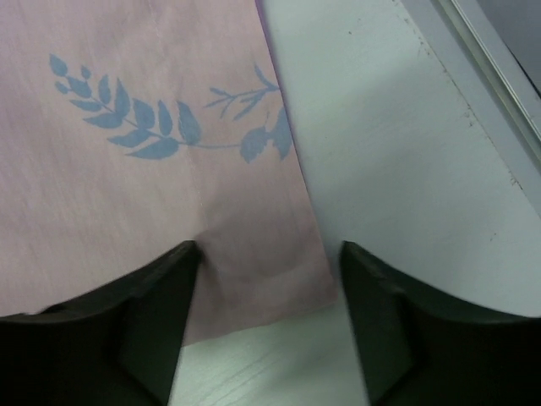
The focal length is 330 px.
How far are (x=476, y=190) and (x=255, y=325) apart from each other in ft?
0.380

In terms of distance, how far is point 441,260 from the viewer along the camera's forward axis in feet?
0.482

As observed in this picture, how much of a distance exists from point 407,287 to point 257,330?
8.4 centimetres

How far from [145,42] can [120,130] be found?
0.138 feet

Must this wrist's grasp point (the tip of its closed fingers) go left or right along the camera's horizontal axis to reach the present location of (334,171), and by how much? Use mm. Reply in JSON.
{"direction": "right", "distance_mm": 30}

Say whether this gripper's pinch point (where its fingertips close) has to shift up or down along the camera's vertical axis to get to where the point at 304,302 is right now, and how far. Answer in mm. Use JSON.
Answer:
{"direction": "down", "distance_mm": 24}

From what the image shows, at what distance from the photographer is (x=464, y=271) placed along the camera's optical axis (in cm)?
14.6

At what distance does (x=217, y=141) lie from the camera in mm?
154

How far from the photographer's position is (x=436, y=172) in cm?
14.8

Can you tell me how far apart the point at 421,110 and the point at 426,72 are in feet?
0.057

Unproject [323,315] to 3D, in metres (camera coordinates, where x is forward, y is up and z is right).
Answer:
(0.150, -0.051, 0.025)

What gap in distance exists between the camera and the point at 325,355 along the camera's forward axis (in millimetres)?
150

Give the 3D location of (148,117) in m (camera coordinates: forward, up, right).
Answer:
(0.154, 0.039, -0.055)

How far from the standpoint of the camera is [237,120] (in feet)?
0.505

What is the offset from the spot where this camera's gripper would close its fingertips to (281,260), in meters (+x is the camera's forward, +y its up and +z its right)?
(0.001, -0.005, 0.006)

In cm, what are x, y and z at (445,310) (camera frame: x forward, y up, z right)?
(7.0, -2.3, 3.8)

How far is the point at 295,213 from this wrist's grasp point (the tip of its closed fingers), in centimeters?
2.0

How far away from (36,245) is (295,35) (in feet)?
0.502

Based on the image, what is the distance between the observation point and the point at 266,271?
15.0 cm

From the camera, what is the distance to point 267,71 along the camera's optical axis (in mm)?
153

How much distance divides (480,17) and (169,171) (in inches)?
6.43

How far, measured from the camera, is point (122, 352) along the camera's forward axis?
0.076 meters
